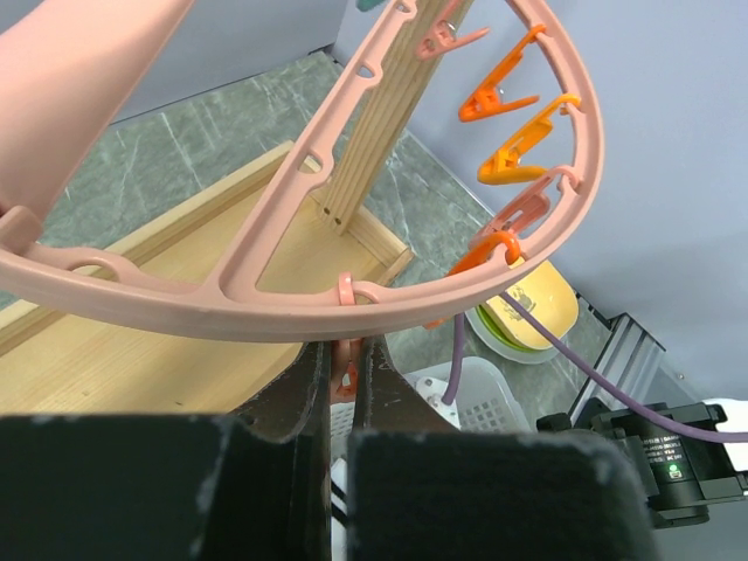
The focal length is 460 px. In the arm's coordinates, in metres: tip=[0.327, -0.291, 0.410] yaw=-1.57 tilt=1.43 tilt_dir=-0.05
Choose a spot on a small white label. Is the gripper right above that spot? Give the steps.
Small white label: at (676, 450)
Going straight down, the gripper lands at: (354, 337)
Gap right in the picture ≈ 0.283 m
Gap up in the picture ≈ 0.006 m, after correcting for the viewing angle (in raw pixels, the point is below the landing spot)
Picture right, in the arm's axes = (cos(yaw), sin(yaw)) = (cos(-1.57), sin(-1.57)) = (0.001, -1.000)
Picture up, in the arm's axes = (-sin(yaw), cos(yaw)) = (1.000, 0.001)
Move = gap right × picture right + gap up × picture up = 0.283 × (0.001, -1.000) + 0.006 × (1.000, 0.001) = (0.006, -0.283) m
Goal = tip + move = (0.327, -0.291) + (0.006, -0.283) = (0.333, -0.574) m
Length of the move = √(0.006² + (-0.283)²) = 0.283 m
Lined up (within 0.02 m)? 0.283 ≥ 0.02, so no
